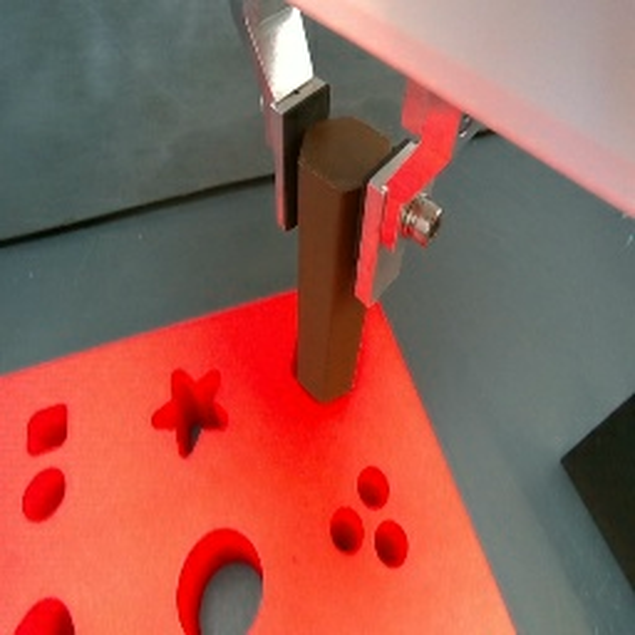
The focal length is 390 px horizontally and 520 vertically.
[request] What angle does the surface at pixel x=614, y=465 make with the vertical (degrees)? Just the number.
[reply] 1
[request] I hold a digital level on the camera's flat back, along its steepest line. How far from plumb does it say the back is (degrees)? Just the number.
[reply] 53
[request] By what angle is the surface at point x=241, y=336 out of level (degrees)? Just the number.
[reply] 0
